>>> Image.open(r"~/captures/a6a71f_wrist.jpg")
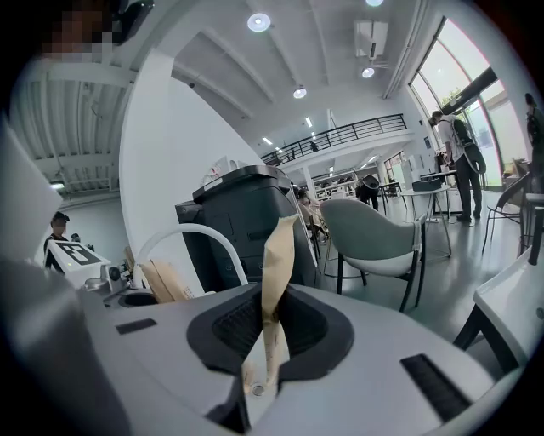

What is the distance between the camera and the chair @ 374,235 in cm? 39
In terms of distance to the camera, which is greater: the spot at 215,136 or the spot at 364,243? spot at 215,136
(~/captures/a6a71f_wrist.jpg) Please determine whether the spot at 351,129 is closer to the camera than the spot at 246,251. No
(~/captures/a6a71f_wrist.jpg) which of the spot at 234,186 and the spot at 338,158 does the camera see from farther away spot at 338,158
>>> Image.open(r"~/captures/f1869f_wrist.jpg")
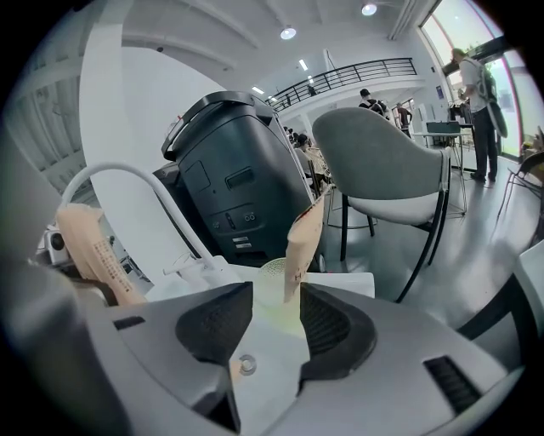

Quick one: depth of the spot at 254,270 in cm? 29
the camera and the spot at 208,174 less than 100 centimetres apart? Yes
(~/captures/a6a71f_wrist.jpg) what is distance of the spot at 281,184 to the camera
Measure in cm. 64
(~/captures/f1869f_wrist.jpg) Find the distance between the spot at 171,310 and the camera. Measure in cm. 5
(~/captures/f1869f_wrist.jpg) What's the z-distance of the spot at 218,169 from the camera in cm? 47
